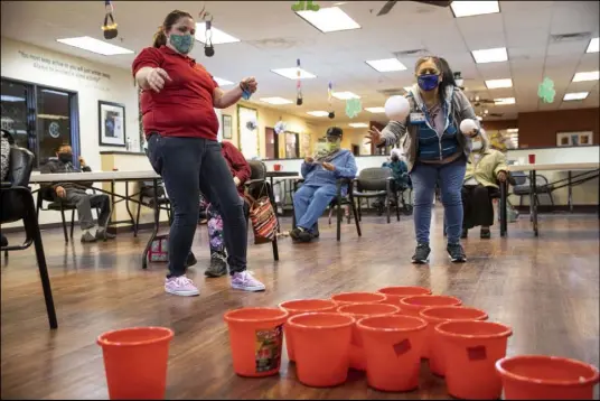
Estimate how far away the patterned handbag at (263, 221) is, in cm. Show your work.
Edge pixels: (249, 194), (259, 243)
Actual size ≈ 27.8 cm
Apparent size = √((259 - 249)² + (243 - 194)²) = 50 px
Focal length ≈ 590 px
Depth = focal length · actual size / apparent size = 590 · 27.8 / 50 = 328.0 cm
